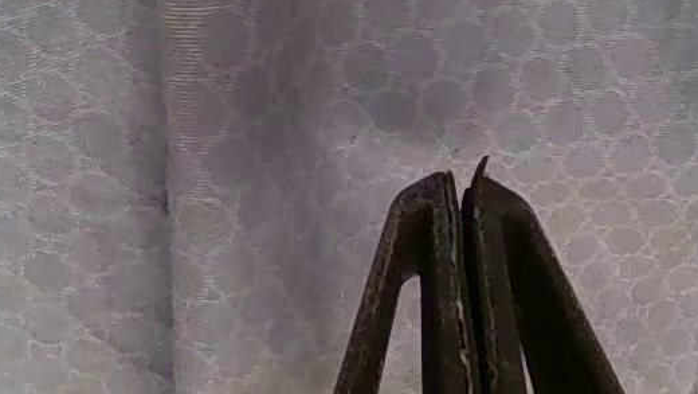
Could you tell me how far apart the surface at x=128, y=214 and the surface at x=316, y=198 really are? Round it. Around 3 cm.
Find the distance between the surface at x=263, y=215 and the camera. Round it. It's 13 cm away.
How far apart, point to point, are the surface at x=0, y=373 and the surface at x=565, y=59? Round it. I'd say 10 cm.
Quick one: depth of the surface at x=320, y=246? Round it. Roughly 14 cm from the viewpoint.
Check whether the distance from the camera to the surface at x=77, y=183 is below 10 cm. nope
